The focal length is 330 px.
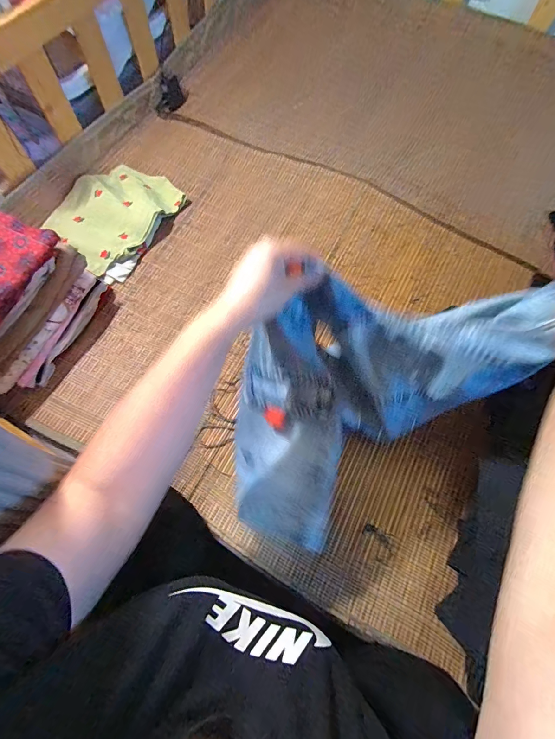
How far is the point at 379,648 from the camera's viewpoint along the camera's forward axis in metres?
0.445

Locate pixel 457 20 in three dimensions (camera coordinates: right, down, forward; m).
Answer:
(0.486, -0.942, 0.889)

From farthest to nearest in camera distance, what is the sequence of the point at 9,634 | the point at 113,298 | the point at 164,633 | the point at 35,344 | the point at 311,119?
the point at 311,119
the point at 113,298
the point at 35,344
the point at 164,633
the point at 9,634

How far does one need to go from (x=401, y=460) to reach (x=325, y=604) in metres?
0.244

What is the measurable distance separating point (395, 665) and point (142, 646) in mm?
367

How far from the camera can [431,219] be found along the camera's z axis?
2.283 feet

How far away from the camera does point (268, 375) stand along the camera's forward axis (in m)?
0.430

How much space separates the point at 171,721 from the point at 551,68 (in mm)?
1442

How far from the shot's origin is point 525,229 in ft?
2.408

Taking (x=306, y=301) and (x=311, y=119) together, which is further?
(x=311, y=119)

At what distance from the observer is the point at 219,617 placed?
0.938 ft

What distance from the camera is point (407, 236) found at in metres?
0.694

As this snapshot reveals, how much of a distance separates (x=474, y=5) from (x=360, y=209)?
0.783 m

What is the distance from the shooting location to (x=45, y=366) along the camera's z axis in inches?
22.13

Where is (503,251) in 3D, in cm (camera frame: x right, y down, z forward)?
(46.7, -24.3, 68.2)

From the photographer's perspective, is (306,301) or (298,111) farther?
(298,111)

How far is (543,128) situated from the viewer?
844mm

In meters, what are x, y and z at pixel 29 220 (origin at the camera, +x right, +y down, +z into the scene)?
(-0.478, -0.286, 0.635)

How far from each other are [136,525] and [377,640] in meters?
0.380

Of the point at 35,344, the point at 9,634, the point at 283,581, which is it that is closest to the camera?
the point at 9,634

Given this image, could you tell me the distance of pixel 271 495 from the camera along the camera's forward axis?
444mm

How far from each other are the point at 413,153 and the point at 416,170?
0.224 feet

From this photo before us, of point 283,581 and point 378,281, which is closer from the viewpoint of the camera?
point 283,581
